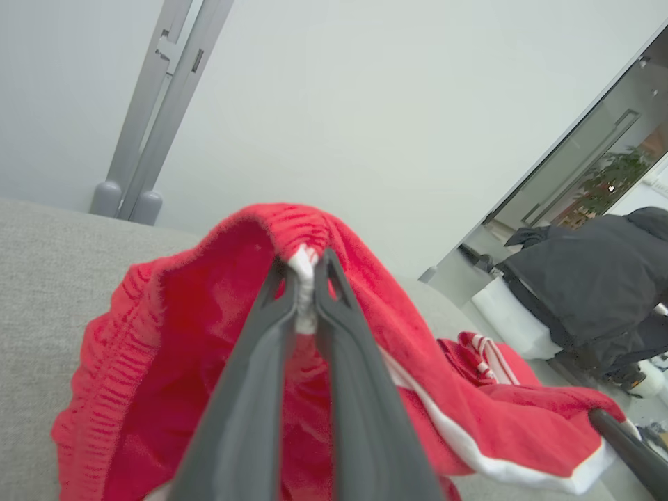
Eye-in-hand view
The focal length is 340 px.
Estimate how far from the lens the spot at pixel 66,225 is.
About 26.5 cm.
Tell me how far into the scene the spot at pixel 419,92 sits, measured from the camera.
About 71.0 cm.
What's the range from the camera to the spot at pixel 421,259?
About 116.9 cm.
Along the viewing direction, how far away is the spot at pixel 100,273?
About 24.4 cm.
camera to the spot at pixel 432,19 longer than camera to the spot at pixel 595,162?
Nope.
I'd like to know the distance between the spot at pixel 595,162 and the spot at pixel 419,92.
About 438.4 cm.
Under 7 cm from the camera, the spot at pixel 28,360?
Nope.
